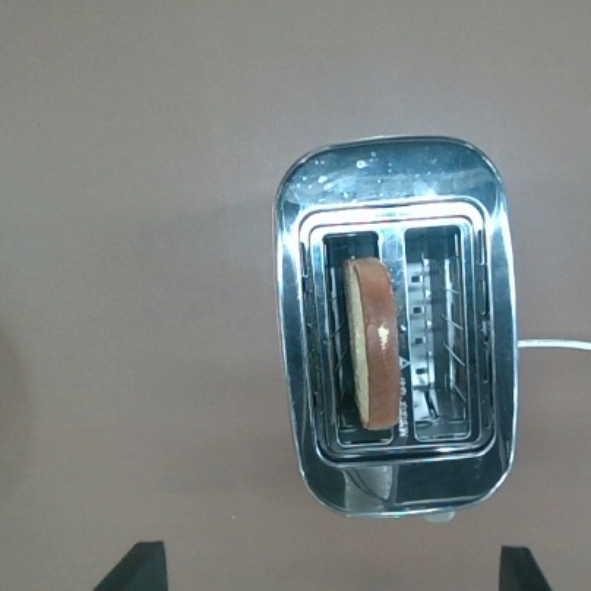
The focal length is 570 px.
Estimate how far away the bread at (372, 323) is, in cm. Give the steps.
True size ≈ 10.2 cm
Endpoints: (367, 258), (381, 430)
Size in the image = √((381 - 367)² + (430 - 258)²) = 173 px
Distance = focal length · true size / size in the image = 570 · 10.2 / 173 = 33.6 cm
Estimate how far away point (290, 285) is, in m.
0.365
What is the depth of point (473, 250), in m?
0.363
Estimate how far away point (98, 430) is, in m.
0.565
